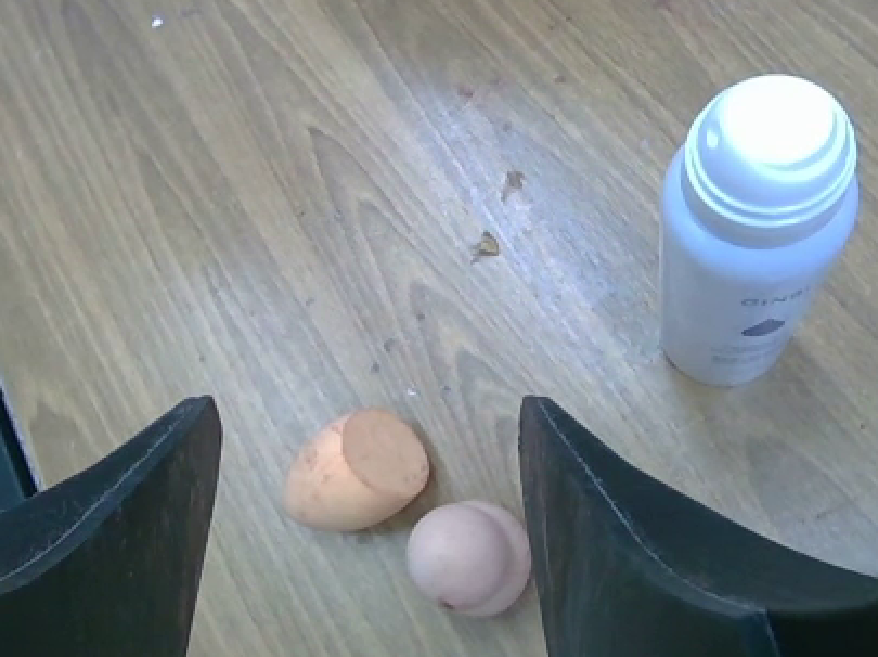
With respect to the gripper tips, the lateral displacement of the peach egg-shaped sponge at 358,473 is 0.8 centimeters left.
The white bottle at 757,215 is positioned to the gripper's right.
